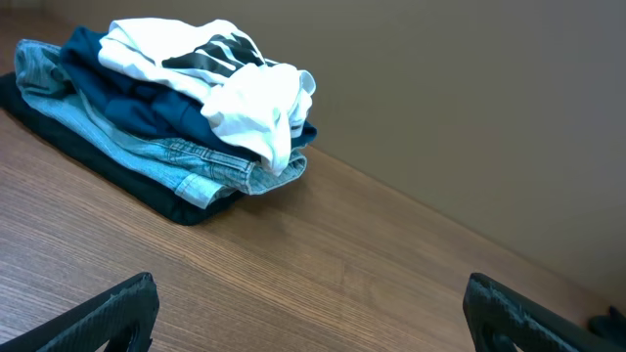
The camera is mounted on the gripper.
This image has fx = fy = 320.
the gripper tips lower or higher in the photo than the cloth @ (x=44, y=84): Lower.
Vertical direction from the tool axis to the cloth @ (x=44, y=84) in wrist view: Up.
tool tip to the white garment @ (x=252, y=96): 24 cm.
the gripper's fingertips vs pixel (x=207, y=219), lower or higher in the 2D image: Lower.
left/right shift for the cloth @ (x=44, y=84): 27 cm left.
